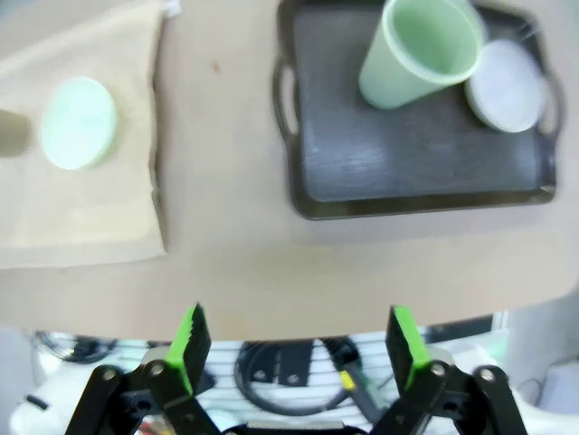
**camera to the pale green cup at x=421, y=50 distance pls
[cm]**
Around 30.5 cm.

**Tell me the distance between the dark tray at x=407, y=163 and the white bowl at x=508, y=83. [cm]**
Around 19.6 cm.

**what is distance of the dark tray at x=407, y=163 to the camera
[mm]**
Around 386 mm.

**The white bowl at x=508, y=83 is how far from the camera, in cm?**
Around 35.3 cm.

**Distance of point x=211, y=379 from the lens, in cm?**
Around 58.0 cm.

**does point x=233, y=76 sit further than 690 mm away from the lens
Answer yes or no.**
No.

